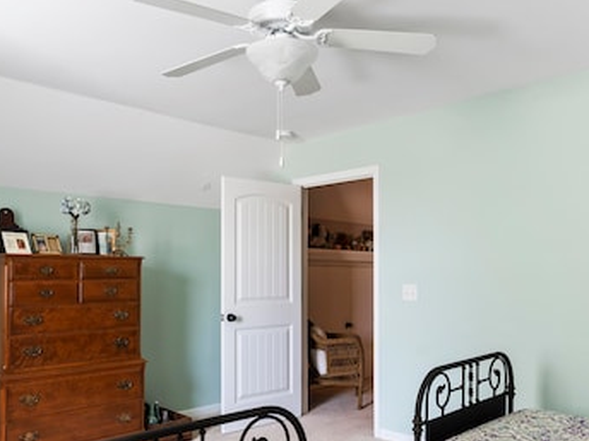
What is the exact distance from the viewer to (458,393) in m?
3.58

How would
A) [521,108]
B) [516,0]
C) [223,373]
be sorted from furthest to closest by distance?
1. [223,373]
2. [521,108]
3. [516,0]

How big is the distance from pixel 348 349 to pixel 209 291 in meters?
1.50

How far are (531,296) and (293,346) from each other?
82.3 inches

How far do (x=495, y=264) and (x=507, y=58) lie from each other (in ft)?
4.17

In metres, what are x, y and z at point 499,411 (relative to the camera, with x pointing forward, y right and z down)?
(2.80, 1.10, 1.03)

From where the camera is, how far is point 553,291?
10.6 ft

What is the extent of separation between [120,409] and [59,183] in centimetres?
172

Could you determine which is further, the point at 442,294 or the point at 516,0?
the point at 442,294

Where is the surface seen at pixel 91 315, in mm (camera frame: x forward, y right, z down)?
(3597, -1410, 665)

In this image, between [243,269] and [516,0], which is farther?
[243,269]

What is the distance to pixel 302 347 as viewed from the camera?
186 inches

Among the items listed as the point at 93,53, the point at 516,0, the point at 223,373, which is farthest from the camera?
the point at 223,373

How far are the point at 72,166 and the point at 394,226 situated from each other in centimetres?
244

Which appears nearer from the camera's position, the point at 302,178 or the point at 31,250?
the point at 31,250

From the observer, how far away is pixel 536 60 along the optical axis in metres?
3.04

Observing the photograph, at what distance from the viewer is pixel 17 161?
3.63 m

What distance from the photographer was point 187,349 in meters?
4.66

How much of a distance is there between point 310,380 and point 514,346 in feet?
7.67

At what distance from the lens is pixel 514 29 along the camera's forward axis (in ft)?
8.75

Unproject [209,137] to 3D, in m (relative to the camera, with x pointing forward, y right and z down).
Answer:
(4.33, -0.69, -0.66)

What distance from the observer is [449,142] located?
3801 millimetres

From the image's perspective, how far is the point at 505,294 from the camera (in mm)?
3426
